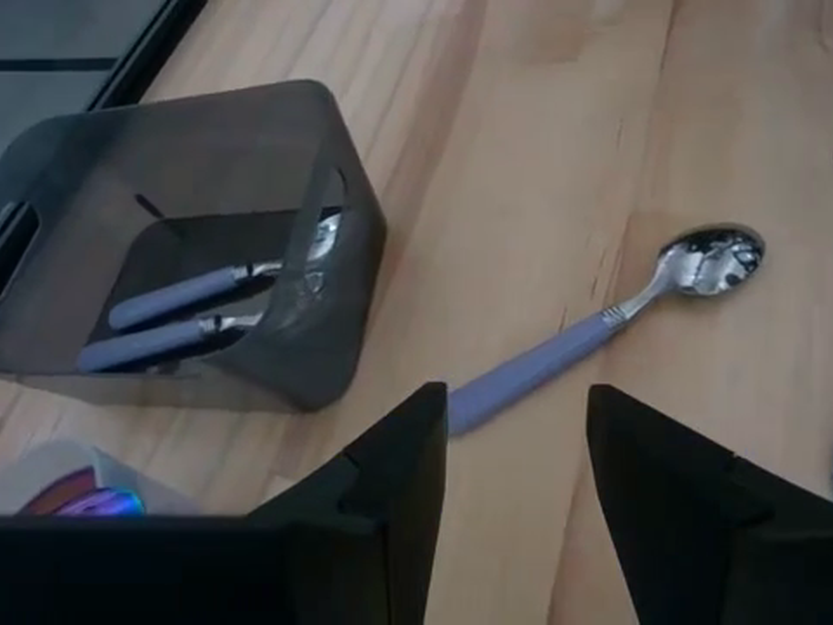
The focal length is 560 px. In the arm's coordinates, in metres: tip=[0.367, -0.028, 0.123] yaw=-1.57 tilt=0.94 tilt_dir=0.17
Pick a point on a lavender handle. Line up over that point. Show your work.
Lavender handle: at (609, 322)
Going straight down, the gripper lands at: (576, 544)
Gap right in the picture ≈ 0.024 m
Gap up in the picture ≈ 0.088 m
Picture right, in the arm's axes = (cos(yaw), sin(yaw)) = (cos(-1.57), sin(-1.57)) = (0.001, -1.000)
Picture up, in the arm's axes = (-sin(yaw), cos(yaw)) = (1.000, 0.001)
Move = gap right * picture right + gap up * picture up = 0.024 * (0.001, -1.000) + 0.088 * (1.000, 0.001) = (0.088, -0.024) m
Goal = tip + move = (0.367, -0.028) + (0.088, -0.024) = (0.455, -0.052) m
Distance to move = sqrt(0.088^2 + (-0.024)^2) = 0.091 m
Lined up already (within 0.02 m)? 0.091 >= 0.02, so no
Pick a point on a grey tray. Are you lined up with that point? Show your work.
Grey tray: at (177, 193)
Going straight down, the gripper lands at: (576, 544)
Gap right in the picture ≈ -0.216 m
Gap up in the picture ≈ 0.200 m
Picture right, in the arm's axes = (cos(yaw), sin(yaw)) = (cos(-1.57), sin(-1.57)) = (0.001, -1.000)
Picture up, in the arm's axes = (-sin(yaw), cos(yaw)) = (1.000, 0.001)
Move = gap right * picture right + gap up * picture up = -0.216 * (0.001, -1.000) + 0.200 * (1.000, 0.001) = (0.200, 0.216) m
Goal = tip + move = (0.367, -0.028) + (0.200, 0.216) = (0.567, 0.188) m
Distance to move = sqrt(0.200^2 + 0.216^2) = 0.294 m
Lined up (within 0.02 m)? 0.294 >= 0.02, so no
